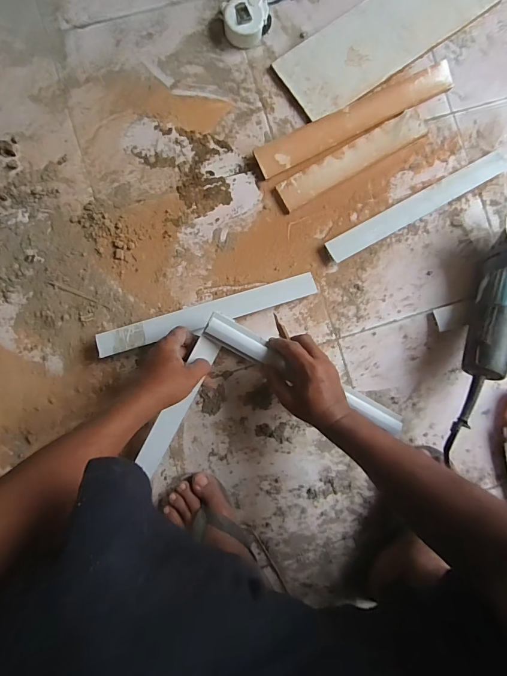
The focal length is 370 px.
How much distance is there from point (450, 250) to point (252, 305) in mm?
346

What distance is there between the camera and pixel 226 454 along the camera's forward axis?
574 millimetres

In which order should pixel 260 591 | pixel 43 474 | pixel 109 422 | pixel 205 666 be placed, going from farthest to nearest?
pixel 109 422, pixel 260 591, pixel 43 474, pixel 205 666

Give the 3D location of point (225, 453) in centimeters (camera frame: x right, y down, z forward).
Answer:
(-4.5, 18.1, 57.3)

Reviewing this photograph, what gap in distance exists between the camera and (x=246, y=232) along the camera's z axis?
59.0 centimetres

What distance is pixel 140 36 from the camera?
597 mm

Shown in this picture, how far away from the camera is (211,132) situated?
595mm

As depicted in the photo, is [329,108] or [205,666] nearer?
[205,666]

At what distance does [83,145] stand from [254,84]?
29.4 centimetres

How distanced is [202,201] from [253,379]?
11.73 inches

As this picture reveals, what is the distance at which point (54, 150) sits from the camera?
58.1cm

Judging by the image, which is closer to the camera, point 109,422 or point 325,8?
point 109,422

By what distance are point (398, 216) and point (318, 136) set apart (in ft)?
0.596

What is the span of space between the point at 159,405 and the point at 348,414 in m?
0.235

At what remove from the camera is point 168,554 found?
0.260 metres

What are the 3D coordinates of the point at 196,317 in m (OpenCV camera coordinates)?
(-0.087, -0.031, 0.561)

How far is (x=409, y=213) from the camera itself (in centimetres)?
59.2

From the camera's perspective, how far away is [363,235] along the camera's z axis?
59.4 cm

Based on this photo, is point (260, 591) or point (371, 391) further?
point (371, 391)

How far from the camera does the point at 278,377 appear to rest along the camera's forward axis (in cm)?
49.4

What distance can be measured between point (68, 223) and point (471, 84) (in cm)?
70.9

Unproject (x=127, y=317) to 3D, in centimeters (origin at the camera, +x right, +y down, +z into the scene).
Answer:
(-19.9, -3.2, 57.8)

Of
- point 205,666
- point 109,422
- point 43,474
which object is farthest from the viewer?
point 109,422
